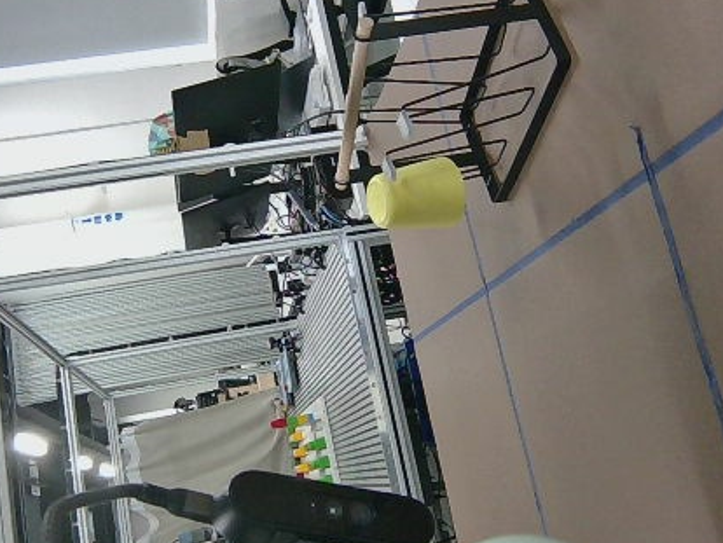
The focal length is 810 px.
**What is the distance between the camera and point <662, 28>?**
606 mm

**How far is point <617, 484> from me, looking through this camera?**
786 mm

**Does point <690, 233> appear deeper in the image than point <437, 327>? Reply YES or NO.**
NO

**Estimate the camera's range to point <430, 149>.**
1138 mm

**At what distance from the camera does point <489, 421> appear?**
1106 mm

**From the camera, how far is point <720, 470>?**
625 mm

